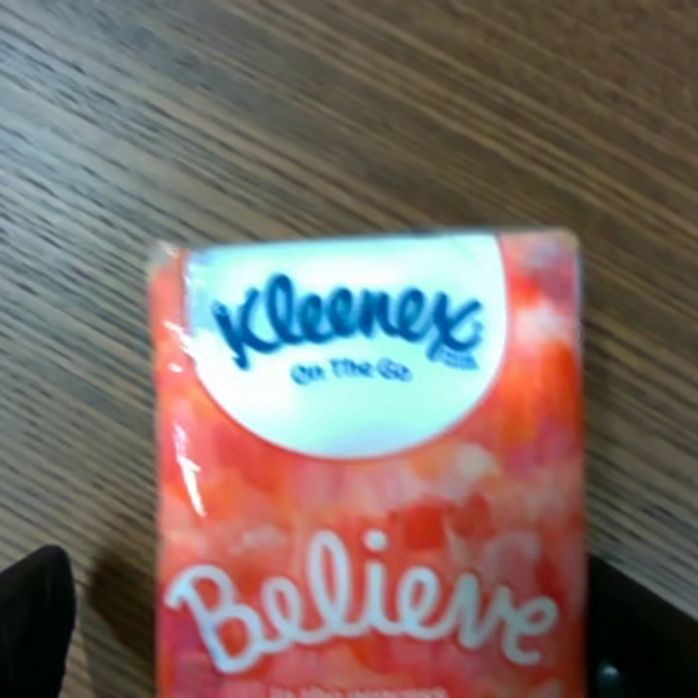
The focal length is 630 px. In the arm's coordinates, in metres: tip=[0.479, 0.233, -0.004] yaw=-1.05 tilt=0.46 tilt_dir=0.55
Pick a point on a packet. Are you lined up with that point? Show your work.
Packet: at (373, 555)
Where the gripper would land: (312, 578)
Error right in the picture ≈ 0.007 m
Error up in the picture ≈ 0.010 m
Picture right, in the arm's axes = (cos(yaw), sin(yaw)) = (cos(-1.05), sin(-1.05)) = (0.498, -0.867)
Picture up, in the arm's axes = (-sin(yaw), cos(yaw)) = (0.867, 0.498)
Move = error right × picture right + error up × picture up = 0.007 × (0.498, -0.867) + 0.010 × (0.867, 0.498) = (0.012, -0.001) m
Target = tip + move = (0.479, 0.233) + (0.012, -0.001) = (0.491, 0.232) m
Length of the move = √(0.012² + (-0.001)²) = 0.012 m
Lined up (within 0.02 m)? 0.012 < 0.02, so yes
